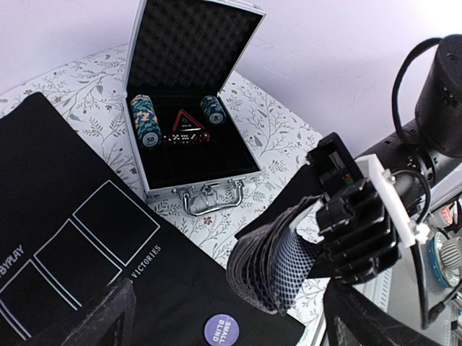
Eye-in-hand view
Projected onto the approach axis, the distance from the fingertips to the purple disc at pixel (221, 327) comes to 94 mm.
